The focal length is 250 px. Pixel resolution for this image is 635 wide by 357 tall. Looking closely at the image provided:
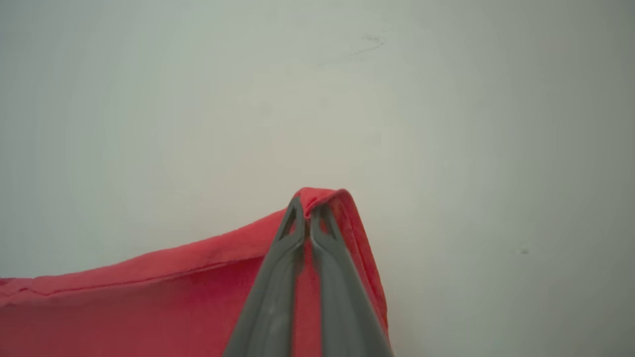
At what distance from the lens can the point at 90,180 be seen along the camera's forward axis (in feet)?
1.286

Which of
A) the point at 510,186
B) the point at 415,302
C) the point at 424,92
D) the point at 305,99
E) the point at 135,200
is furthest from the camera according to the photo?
the point at 135,200

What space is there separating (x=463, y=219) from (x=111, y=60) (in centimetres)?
52.2

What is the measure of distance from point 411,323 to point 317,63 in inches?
14.80

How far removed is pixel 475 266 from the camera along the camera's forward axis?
33.3 centimetres

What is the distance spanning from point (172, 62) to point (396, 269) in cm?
40.6

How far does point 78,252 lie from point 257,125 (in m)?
0.409

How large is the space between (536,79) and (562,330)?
1.186 feet

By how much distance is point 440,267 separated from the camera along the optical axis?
1.114 ft

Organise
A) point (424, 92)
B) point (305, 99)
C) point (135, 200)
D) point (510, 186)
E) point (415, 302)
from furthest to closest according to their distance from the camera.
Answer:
point (135, 200) → point (415, 302) → point (510, 186) → point (305, 99) → point (424, 92)

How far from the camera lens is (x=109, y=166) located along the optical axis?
1.258 ft

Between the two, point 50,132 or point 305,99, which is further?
point 50,132

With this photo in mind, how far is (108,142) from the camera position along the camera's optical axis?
1.238ft

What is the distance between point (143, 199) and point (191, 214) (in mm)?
86

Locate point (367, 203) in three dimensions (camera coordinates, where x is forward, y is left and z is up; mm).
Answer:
(341, -71, -38)

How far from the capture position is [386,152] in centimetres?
32.9

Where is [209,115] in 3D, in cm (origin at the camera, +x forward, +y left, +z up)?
(34.4, 15.1, 8.6)

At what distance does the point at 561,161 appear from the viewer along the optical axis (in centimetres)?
29.5

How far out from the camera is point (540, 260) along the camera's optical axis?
322mm

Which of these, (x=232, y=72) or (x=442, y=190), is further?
(x=442, y=190)

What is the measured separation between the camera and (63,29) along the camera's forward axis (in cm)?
32.5

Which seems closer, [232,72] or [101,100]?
[232,72]

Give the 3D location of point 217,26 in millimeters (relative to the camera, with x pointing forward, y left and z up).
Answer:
(285, 118, 178)
